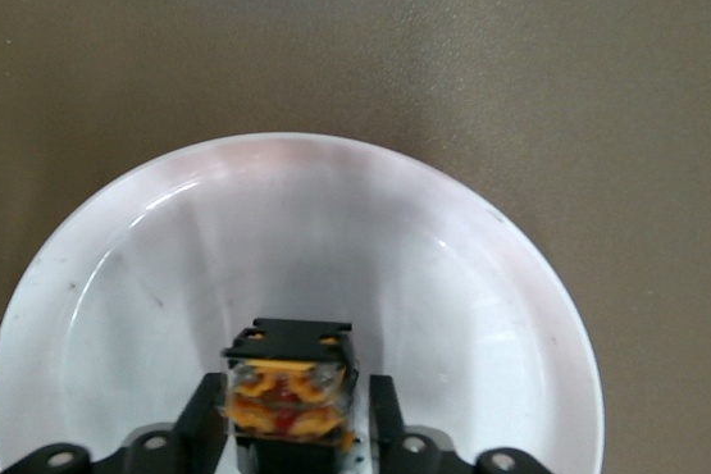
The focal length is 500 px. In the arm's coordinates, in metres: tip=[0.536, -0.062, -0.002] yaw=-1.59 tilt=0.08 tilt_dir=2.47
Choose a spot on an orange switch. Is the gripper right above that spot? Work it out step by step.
Orange switch: pixel (290, 396)
Spot straight below the gripper: (301, 404)
Error right in the picture ≈ 0.001 m
Error up in the picture ≈ 0.018 m
Picture right, in the arm's axes = (cos(yaw), sin(yaw)) = (cos(-1.59), sin(-1.59)) = (-0.019, -1.000)
Picture up, in the arm's axes = (-sin(yaw), cos(yaw)) = (1.000, -0.019)
Move = error right · picture right + error up · picture up = 0.001 · (-0.019, -1.000) + 0.018 · (1.000, -0.019) = (0.018, -0.001) m
New position = tip + move = (0.536, -0.062) + (0.018, -0.001) = (0.554, -0.063) m
Distance to move = √(0.018² + (-0.001)²) = 0.018 m
Lined up (within 0.02 m)? 0.018 < 0.02, so yes
